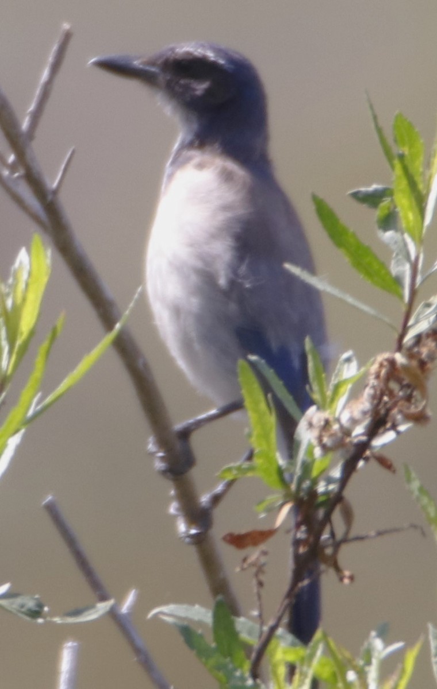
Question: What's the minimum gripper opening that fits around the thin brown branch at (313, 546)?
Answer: 0.8 centimeters

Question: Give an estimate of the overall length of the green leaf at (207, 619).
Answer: 6.0 centimeters

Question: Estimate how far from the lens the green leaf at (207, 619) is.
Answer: 58.3 centimeters

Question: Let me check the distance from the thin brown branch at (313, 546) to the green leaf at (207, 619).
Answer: 5.8 centimeters

